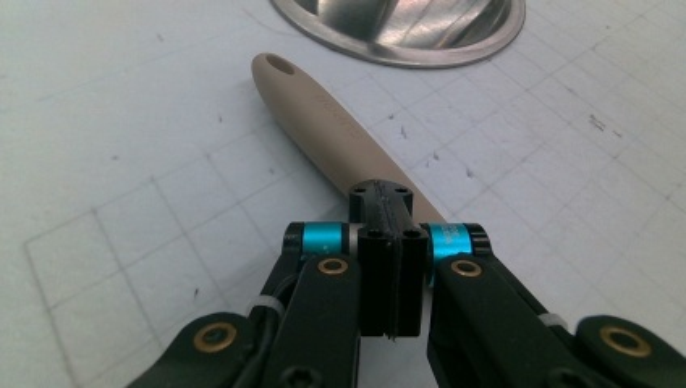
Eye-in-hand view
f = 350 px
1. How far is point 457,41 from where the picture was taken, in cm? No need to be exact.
17 cm or so.
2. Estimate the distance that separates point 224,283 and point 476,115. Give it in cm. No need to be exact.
About 12 cm.
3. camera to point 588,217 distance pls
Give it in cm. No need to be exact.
Approximately 13 cm.
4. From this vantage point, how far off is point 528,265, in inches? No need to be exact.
I'd say 5 in.
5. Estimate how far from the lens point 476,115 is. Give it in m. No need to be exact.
Looks like 0.15 m.
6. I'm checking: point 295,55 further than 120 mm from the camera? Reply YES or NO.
YES.
